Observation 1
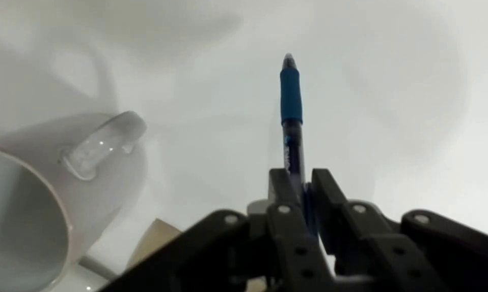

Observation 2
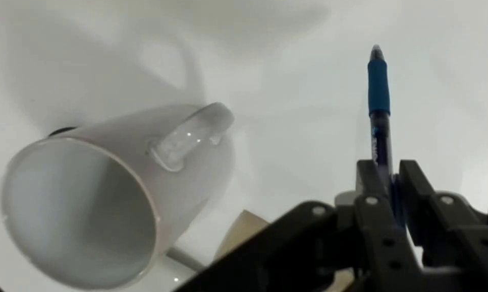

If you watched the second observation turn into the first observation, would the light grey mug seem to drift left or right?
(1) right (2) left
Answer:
2
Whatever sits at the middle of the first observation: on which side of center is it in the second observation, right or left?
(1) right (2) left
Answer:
1
